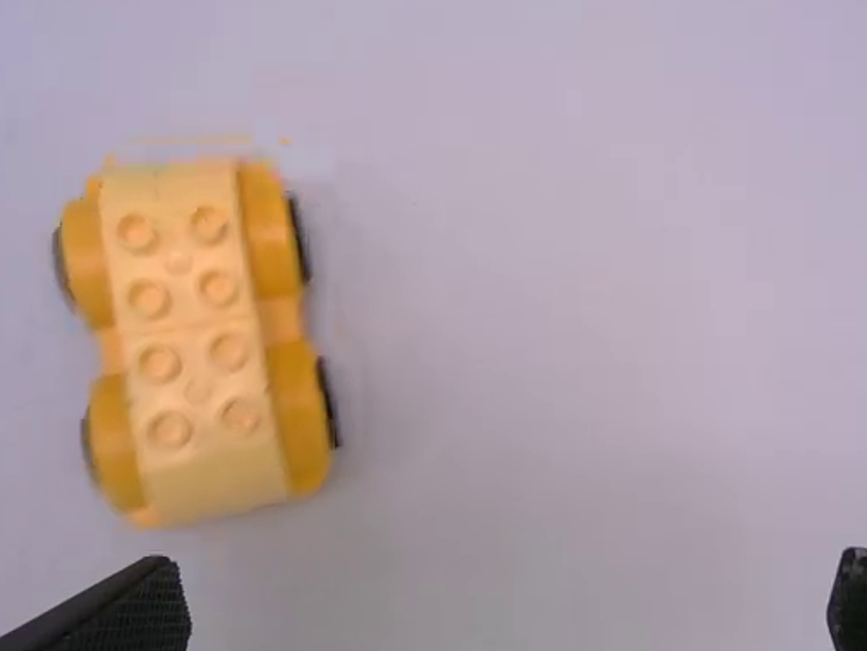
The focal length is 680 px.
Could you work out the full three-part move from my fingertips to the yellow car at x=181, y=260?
0.079 metres to the left, 0.020 metres up, 0.084 metres forward.
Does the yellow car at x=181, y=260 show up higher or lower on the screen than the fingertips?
Higher.
